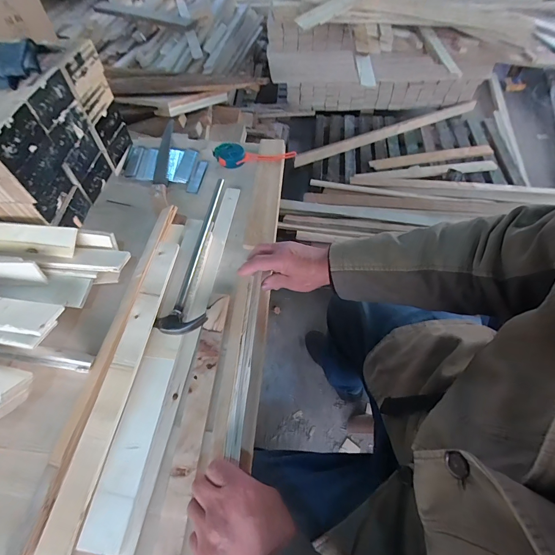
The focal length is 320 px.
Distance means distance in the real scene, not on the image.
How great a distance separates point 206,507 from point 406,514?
23.3 centimetres

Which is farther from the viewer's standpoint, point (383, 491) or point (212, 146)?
point (212, 146)

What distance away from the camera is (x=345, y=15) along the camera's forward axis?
4.089 feet

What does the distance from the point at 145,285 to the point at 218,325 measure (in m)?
0.135

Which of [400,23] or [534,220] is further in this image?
[400,23]

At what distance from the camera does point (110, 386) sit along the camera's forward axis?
1.419 ft

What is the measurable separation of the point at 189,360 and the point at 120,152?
0.580 m

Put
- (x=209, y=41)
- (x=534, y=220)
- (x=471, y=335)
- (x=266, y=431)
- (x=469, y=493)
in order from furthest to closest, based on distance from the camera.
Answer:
(x=209, y=41), (x=266, y=431), (x=471, y=335), (x=534, y=220), (x=469, y=493)

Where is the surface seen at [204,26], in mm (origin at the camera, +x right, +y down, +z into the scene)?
(-402, -1367, 1707)

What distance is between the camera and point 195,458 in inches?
16.60

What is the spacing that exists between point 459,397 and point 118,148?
0.851m

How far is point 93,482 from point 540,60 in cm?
247.6

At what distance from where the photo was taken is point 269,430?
0.983 metres

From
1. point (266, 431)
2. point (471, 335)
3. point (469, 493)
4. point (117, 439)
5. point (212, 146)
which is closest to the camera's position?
point (469, 493)

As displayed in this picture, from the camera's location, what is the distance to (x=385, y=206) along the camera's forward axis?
1.318 m

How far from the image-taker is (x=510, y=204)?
135.9cm

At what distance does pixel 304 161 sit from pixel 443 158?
0.658 m

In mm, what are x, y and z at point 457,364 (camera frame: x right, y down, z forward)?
(259, 125, 466)

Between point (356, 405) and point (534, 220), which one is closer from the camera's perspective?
point (534, 220)

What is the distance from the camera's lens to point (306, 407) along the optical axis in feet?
3.338

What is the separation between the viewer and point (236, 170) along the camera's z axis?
74.0cm

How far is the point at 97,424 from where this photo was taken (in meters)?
0.410

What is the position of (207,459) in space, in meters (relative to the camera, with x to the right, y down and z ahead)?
(-0.095, 0.246, 0.424)
